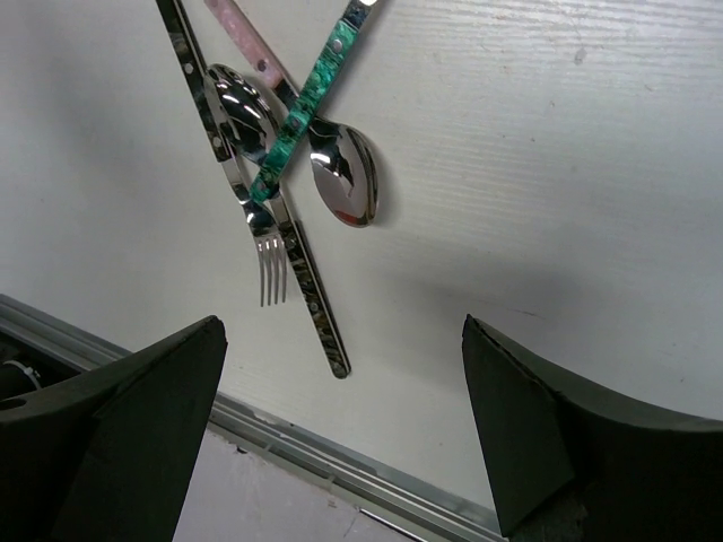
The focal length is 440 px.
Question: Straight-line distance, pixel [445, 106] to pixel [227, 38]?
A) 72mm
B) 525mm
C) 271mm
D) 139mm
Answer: D

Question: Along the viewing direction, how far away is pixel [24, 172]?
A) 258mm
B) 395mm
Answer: B

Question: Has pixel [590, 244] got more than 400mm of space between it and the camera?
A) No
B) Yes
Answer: A

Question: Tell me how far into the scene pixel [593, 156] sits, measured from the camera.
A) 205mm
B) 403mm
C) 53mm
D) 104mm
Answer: A

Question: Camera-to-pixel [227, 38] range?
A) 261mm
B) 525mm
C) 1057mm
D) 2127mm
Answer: A

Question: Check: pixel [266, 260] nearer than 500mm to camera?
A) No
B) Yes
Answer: B

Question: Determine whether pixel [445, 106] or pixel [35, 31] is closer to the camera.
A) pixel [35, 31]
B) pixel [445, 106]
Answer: B

